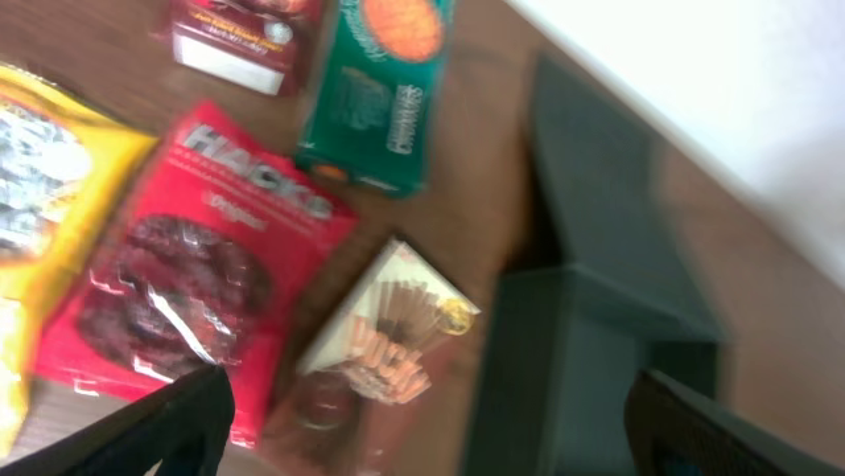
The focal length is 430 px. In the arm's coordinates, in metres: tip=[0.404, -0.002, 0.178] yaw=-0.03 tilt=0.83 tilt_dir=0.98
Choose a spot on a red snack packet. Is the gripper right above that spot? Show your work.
Red snack packet: at (230, 233)
Going straight down, the gripper lands at: (274, 354)
Offset right in the image ≈ -0.029 m
Offset up in the image ≈ 0.063 m
Image right, in the arm's axes = (cos(yaw), sin(yaw)) = (cos(-0.03), sin(-0.03)) = (1.000, -0.030)
Image up, in the arm's axes = (-sin(yaw), cos(yaw)) = (0.030, 1.000)
Move = offset right × image right + offset up × image up = -0.029 × (1.000, -0.030) + 0.063 × (0.030, 1.000) = (-0.027, 0.064) m
Target = tip + move = (0.404, -0.002) + (-0.027, 0.064) = (0.377, 0.062) m
Length of the move = √((-0.027)² + 0.064²) = 0.069 m
Lined up (within 0.02 m)? 0.069 ≥ 0.02, so no
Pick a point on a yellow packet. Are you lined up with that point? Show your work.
Yellow packet: at (71, 152)
Going straight down, the gripper lands at: (274, 354)
Offset right in the image ≈ -0.102 m
Offset up in the image ≈ 0.095 m
Image right, in the arm's axes = (cos(yaw), sin(yaw)) = (cos(-0.03), sin(-0.03)) = (1.000, -0.030)
Image up, in the arm's axes = (-sin(yaw), cos(yaw)) = (0.030, 1.000)
Move = offset right × image right + offset up × image up = -0.102 × (1.000, -0.030) + 0.095 × (0.030, 1.000) = (-0.099, 0.098) m
Target = tip + move = (0.404, -0.002) + (-0.099, 0.098) = (0.305, 0.096) m
Length of the move = √((-0.099)² + 0.098²) = 0.139 m
Lined up (within 0.02 m)? 0.139 ≥ 0.02, so no
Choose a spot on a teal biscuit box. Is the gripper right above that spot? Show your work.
Teal biscuit box: at (362, 140)
Going straight down, the gripper lands at: (274, 354)
Offset right in the image ≈ 0.037 m
Offset up in the image ≈ 0.126 m
Image right, in the arm's axes = (cos(yaw), sin(yaw)) = (cos(-0.03), sin(-0.03)) = (1.000, -0.030)
Image up, in the arm's axes = (-sin(yaw), cos(yaw)) = (0.030, 1.000)
Move = offset right × image right + offset up × image up = 0.037 × (1.000, -0.030) + 0.126 × (0.030, 1.000) = (0.041, 0.125) m
Target = tip + move = (0.404, -0.002) + (0.041, 0.125) = (0.445, 0.123) m
Length of the move = √(0.041² + 0.125²) = 0.132 m
Lined up (within 0.02 m)? 0.132 ≥ 0.02, so no
